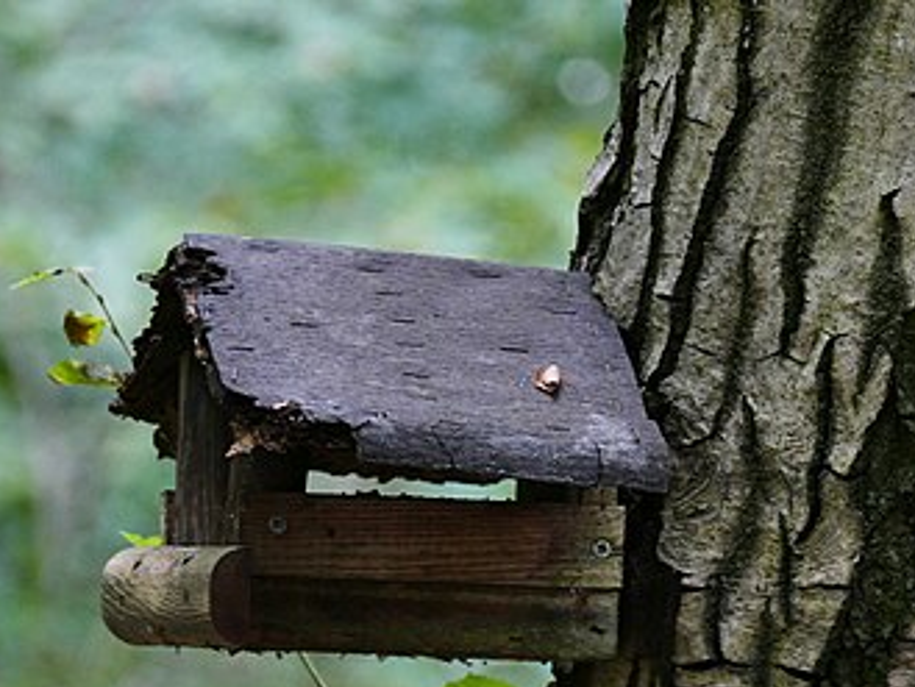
distance from camera to the wooden dowel perch at (x=179, y=596) (feet)?
4.1 feet

Could you tell me how long the birdhouse base is in the real world (feet)?
0.7 feet

Using depth, how far is the birdhouse at (x=382, y=413) from the wooden dowel perch at (x=179, y=596) (feet)?
0.5 feet

